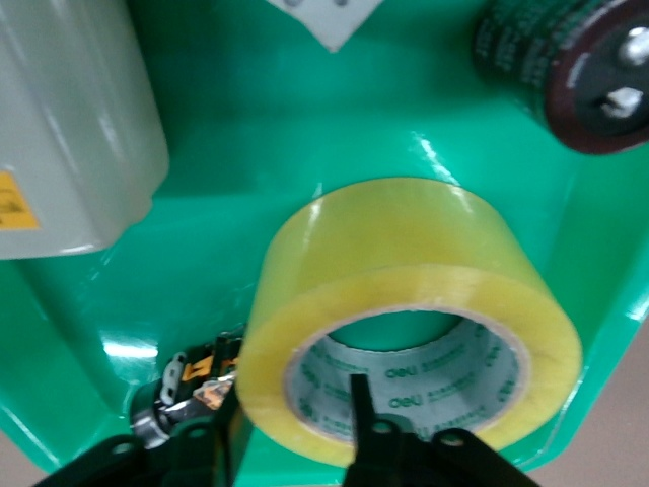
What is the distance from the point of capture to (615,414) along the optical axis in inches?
8.58

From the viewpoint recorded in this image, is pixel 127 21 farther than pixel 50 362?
No

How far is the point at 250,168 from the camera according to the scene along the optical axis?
0.439ft

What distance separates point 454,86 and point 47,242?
0.117 m

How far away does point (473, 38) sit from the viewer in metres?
0.110

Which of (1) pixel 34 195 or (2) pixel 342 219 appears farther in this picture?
(2) pixel 342 219

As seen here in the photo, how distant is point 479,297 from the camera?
103 millimetres

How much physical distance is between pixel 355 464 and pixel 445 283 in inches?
1.93

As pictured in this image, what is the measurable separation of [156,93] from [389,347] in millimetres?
142

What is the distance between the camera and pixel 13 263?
0.506ft

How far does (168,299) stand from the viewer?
0.557 feet

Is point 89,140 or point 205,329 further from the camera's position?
point 205,329

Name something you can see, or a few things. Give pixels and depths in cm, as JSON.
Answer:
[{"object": "tape", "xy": [406, 254], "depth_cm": 10.1}]

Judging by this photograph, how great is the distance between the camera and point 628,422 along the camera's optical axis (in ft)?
0.730

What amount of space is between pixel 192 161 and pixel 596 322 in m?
0.155

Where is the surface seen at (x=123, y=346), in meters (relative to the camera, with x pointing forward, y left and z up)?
(0.188, 0.098, -0.047)

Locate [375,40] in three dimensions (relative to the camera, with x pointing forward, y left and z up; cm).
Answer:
(11.0, -1.4, 5.9)

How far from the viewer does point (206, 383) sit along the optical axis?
15.9 cm
